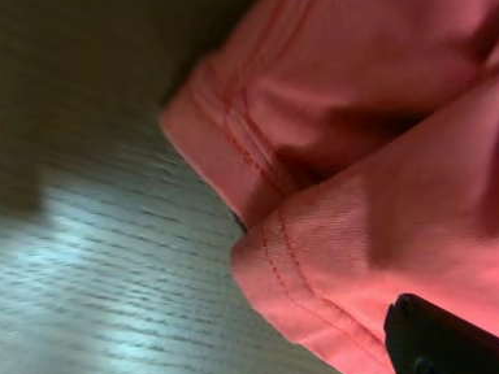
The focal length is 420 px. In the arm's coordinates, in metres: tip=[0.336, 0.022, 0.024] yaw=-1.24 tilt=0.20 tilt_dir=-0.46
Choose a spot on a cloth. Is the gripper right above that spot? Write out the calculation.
Cloth: at (382, 121)
Spot straight below the gripper: (167, 240)
Offset right in the image ≈ 0.062 m
Offset up in the image ≈ 0.038 m
Image right, in the arm's axes = (cos(yaw), sin(yaw)) = (cos(-1.24), sin(-1.24)) = (0.325, -0.946)
Image up, in the arm's axes = (-sin(yaw), cos(yaw)) = (0.946, 0.325)
Move = offset right · image right + offset up · image up = 0.062 · (0.325, -0.946) + 0.038 · (0.946, 0.325) = (0.056, -0.046) m
New position = tip + move = (0.336, 0.022) + (0.056, -0.046) = (0.392, -0.024) m
Distance to move = √(0.056² + (-0.046)²) = 0.072 m
Lined up (within 0.02 m)? 0.072 ≥ 0.02, so no
